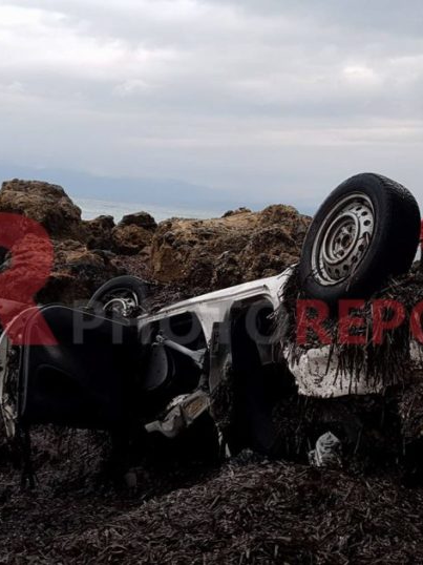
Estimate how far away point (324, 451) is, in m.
4.45
